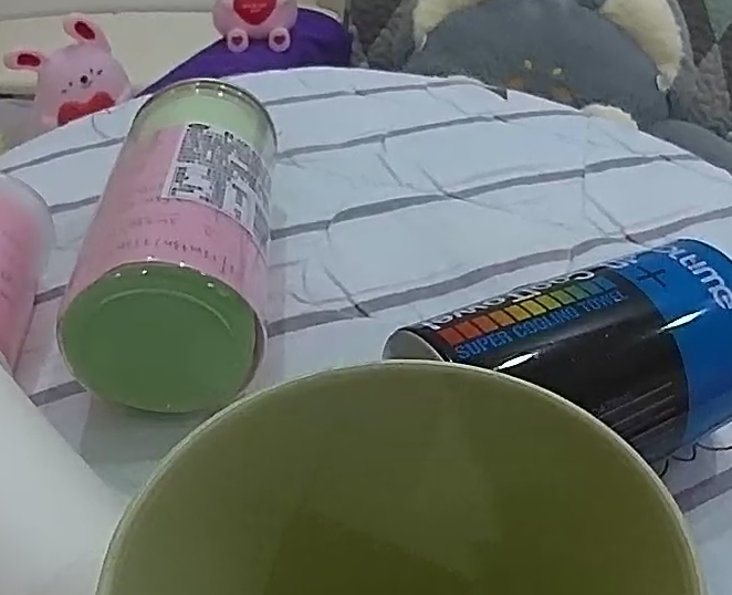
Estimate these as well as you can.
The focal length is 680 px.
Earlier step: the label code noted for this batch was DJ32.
Work out how far the pink-and-green can @ (179, 263) is from the camera's viewpoint. [cm] A rough figure will do. Answer: 19
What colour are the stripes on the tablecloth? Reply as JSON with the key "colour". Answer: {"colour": "grey"}
depth from camera for the spot at pixel (680, 549)
[cm] A rough figure will do. Answer: 8
Tell me if the spot at pixel (267, 395) is beyond 7cm from the camera. Answer: yes
Which of the two, the black-and-blue can @ (633, 341) or the spot at pixel (276, 316), is further from the camera? Answer: spot at pixel (276, 316)
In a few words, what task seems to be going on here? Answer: Handling cylindrical containers on a table
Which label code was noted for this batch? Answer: The label code noted for this batch was DJ32.
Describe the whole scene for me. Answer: Two cylindrical containers lie on their sides on a cloth-covered table, with part of another pink object at the left edge. A large, round olive-green object fills the bottom of the view. Soft toys and pink animal figures sit behind the table.
